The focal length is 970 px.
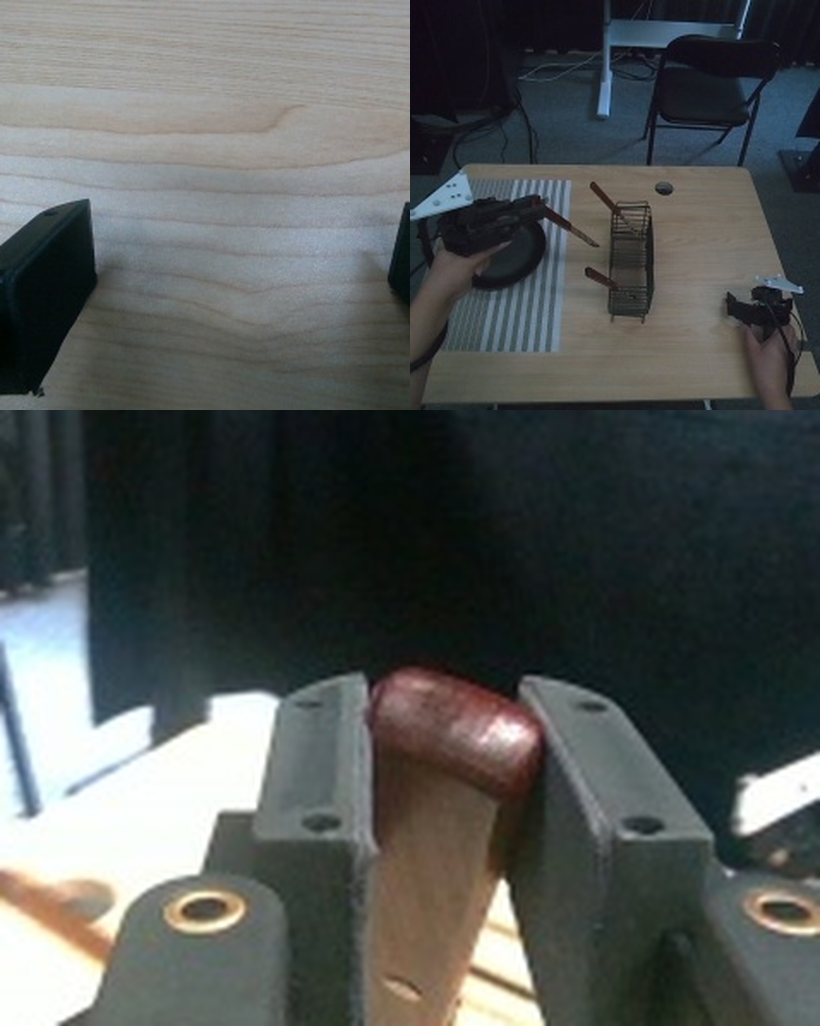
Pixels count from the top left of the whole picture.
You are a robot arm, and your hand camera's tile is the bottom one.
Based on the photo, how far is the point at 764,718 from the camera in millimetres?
1330

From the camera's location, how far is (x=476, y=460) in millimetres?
1435

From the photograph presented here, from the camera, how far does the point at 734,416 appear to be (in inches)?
49.32

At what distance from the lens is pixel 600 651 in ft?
4.654

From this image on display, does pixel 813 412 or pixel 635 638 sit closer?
pixel 813 412

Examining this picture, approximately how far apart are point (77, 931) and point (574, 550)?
47.36 inches

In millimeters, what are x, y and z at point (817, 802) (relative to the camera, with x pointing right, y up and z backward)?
(202, -42, -491)

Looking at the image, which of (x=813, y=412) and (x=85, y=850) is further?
(x=813, y=412)

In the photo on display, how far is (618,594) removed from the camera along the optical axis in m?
1.383

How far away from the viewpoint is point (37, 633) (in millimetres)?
2433

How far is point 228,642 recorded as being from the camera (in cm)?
171.1

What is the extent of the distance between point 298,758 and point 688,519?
130.7 centimetres

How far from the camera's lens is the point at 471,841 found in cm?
10.3

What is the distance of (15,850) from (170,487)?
1006mm

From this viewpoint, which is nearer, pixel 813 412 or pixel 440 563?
pixel 813 412

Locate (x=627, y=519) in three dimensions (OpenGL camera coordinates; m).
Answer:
(0.297, 0.274, -1.349)

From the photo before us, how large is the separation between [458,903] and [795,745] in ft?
4.293
